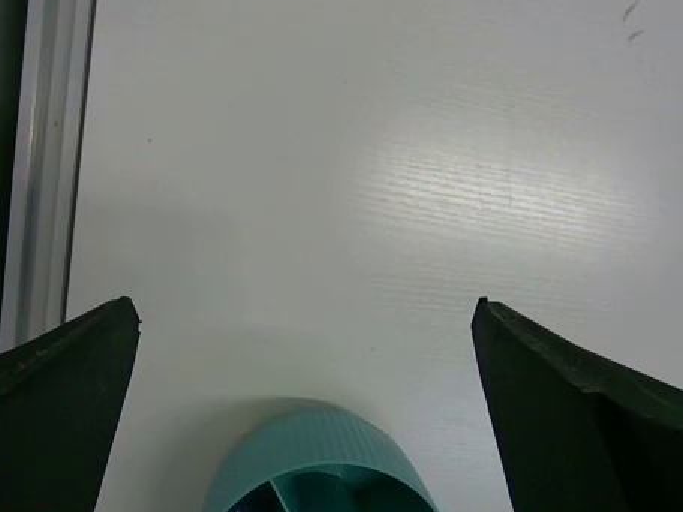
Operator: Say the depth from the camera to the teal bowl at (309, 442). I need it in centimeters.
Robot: 33.6 cm
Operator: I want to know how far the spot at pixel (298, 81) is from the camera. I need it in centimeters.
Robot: 37.4 cm
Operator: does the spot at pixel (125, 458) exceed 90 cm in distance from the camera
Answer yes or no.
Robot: no
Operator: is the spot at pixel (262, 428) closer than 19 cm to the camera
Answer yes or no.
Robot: no
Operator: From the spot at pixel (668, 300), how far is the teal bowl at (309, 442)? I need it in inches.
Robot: 11.3 in
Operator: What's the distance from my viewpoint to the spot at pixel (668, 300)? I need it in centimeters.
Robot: 43.6 cm
